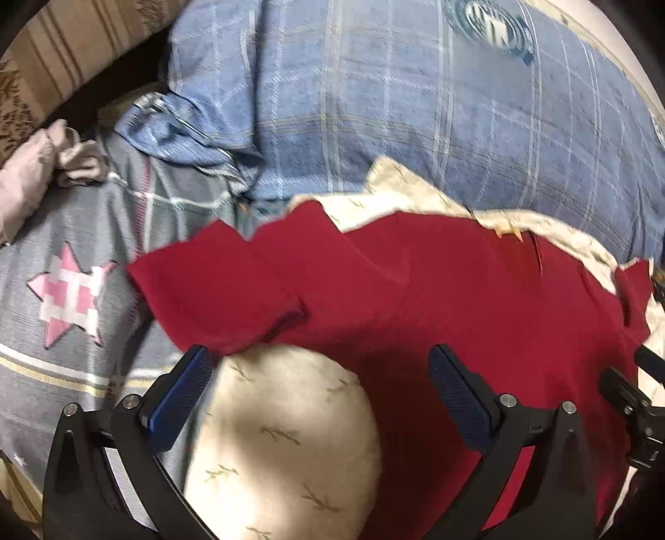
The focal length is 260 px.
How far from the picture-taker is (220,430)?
5.17 inches

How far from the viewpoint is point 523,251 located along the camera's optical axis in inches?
9.19

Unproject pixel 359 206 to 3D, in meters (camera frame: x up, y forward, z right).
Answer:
(0.079, 0.301, 0.047)

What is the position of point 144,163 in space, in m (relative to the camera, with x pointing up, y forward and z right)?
(0.130, 0.233, -0.211)

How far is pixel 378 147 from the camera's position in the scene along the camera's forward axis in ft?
0.953

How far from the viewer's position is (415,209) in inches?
11.22

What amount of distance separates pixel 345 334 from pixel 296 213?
0.364ft

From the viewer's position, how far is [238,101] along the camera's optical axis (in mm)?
271

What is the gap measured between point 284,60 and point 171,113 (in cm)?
17.8

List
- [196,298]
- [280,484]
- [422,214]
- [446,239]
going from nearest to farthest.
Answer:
[280,484] → [196,298] → [446,239] → [422,214]

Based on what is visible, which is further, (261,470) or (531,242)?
(531,242)

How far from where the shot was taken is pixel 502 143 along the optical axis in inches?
9.84

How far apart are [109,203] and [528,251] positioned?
1.535ft

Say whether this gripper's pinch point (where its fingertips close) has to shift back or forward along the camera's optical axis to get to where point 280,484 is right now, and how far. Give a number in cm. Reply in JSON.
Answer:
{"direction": "back", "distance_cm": 2.5}

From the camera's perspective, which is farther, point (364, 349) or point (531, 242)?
point (531, 242)

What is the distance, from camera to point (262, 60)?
269 millimetres

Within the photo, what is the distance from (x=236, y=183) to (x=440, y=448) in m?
0.346

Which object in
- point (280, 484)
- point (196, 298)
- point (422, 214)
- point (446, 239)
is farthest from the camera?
point (422, 214)

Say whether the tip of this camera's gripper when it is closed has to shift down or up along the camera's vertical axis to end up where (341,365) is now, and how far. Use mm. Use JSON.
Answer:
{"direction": "down", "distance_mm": 25}

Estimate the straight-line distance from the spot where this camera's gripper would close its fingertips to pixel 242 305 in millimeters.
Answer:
50

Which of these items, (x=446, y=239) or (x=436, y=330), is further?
(x=446, y=239)

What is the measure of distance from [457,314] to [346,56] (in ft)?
1.084

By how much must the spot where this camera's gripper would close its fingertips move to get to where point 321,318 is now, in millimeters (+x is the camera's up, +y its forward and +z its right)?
(6, 26, 1)

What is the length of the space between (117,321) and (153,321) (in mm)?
37

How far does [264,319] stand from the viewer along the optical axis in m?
0.136

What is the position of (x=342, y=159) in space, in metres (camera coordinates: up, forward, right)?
(0.147, 0.312, 0.028)

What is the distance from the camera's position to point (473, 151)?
0.871ft
